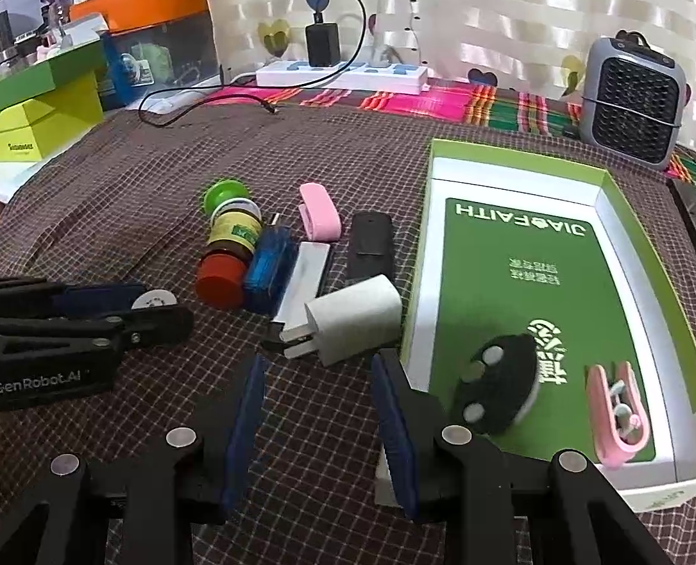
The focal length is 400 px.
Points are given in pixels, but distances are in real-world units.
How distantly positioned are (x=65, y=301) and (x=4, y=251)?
0.646 feet

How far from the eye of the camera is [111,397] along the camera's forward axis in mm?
166

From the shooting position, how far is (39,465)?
0.13 meters

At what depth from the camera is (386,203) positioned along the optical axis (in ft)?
0.93

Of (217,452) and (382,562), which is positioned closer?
(217,452)

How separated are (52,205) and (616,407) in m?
0.48

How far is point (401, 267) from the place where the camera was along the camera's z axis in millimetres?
234

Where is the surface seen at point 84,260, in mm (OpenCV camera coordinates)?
(-199, -15, 251)

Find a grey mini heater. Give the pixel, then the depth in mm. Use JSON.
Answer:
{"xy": [631, 111], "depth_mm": 299}

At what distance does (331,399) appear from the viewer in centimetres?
17.3

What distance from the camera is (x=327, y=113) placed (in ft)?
1.39

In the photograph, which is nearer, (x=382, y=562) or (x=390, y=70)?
(x=382, y=562)

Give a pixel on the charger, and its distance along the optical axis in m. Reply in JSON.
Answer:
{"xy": [355, 319], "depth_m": 0.170}

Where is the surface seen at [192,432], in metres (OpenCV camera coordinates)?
(-0.033, 0.034, 0.078)

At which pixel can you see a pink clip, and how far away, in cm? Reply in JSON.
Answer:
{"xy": [615, 415], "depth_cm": 13.8}

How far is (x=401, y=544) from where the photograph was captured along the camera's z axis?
0.12 m

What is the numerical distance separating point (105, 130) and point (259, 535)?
1.840 ft

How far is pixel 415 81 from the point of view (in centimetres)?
47.2

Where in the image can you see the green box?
(655, 297)

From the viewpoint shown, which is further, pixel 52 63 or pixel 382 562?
pixel 52 63

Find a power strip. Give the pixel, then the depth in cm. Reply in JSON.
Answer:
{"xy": [348, 78], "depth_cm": 50.2}

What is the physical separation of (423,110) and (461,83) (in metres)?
0.16
